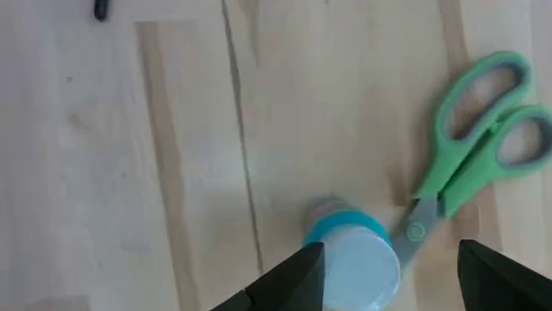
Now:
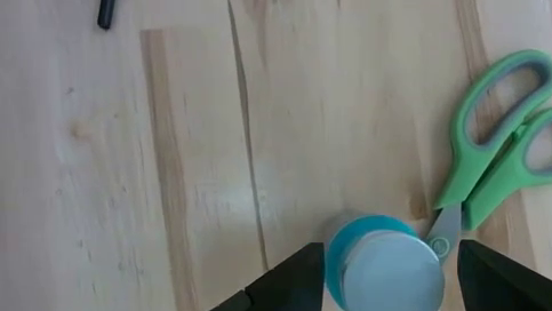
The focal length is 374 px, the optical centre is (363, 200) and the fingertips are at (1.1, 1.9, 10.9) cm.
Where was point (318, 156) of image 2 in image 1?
[306, 146]
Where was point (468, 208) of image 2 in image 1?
[443, 198]
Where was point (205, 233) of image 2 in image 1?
[201, 215]
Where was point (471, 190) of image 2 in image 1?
[447, 181]
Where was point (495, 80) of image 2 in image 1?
[473, 79]
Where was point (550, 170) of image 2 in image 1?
[519, 164]
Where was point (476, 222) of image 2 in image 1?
[450, 210]
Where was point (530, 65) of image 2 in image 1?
[507, 66]
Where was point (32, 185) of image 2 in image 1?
[35, 171]
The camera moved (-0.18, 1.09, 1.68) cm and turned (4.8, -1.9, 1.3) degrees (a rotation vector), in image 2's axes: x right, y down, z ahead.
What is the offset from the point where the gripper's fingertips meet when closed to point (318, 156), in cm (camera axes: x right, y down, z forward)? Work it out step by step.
Match in image 1: (306, 146)
Lens distortion: small
With the camera's turn undone = (306, 146) rotated by (-4.8, 1.9, -1.3) degrees = (318, 179)
Shift in y = 179 − 156 = 23 px
Pixels from centre = 179 − 200 = -21 px
Depth = (focal length × move down − pixels from centre × move ahead) ÷ shift = (374 × 1.09 − (-21) × 1.68) ÷ 23 = (407.66 − (-35.28)) ÷ 23 = 442.94 ÷ 23 = 19.3 cm
Right of the camera = (x − centre x) × depth ÷ focal length = (318 − 363) × 19.3 ÷ 374 = -2.3 cm
Down from the camera = (y − centre y) × depth ÷ focal length = (156 − 200) × 19.3 ÷ 374 = -2.3 cm
Offset = (right, down, depth) − fingertips = (-2.3, -2.3, 19.3) − (1.1, 1.9, 10.9) = (-3.4, -4.2, 8.4) cm
Would closing now pinch that exact spot? no
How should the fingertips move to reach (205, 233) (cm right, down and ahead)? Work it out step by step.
Match in image 1: (201, 215)
Lens distortion: small
With the camera's turn undone = (201, 215) rotated by (-4.8, 1.9, -1.3) degrees = (215, 250)
Shift in y = 250 − 233 = 17 px
Pixels from centre = 250 − 200 = 50 px
Depth = (focal length × move down − pixels from centre × move ahead) ÷ shift = (374 × 1.09 − 50 × 1.68) ÷ 17 = (407.66 − 84) ÷ 17 = 323.66 ÷ 17 = 19.0 cm
Right of the camera = (x − centre x) × depth ÷ focal length = (205 − 363) × 19.0 ÷ 374 = -8.0 cm
Down from the camera = (y − centre y) × depth ÷ focal length = (233 − 200) × 19.0 ÷ 374 = 1.7 cm
Offset = (right, down, depth) − fingertips = (-8.0, 1.7, 19.0) − (1.1, 1.9, 10.9) = (-9.1, -0.2, 8.1) cm
Would closing now pinch that exact spot? no
